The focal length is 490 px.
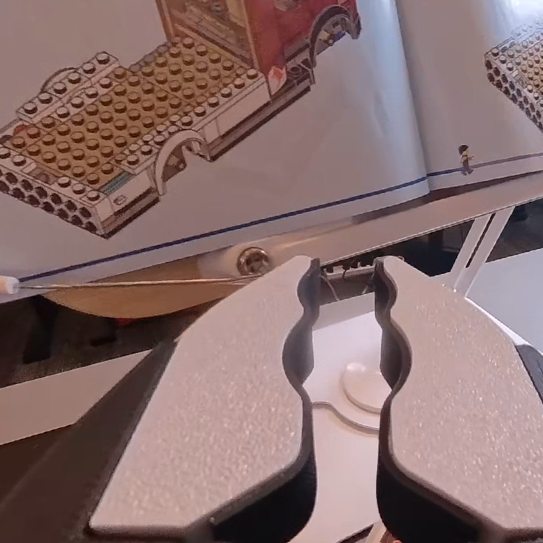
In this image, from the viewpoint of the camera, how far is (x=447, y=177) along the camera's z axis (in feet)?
0.635

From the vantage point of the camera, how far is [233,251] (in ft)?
0.569

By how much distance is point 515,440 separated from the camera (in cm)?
6.9

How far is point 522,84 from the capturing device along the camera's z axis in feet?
0.647

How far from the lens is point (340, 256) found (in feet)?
0.600

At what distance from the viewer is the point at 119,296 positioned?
0.179m

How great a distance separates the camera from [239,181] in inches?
6.63

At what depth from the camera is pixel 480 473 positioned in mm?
65
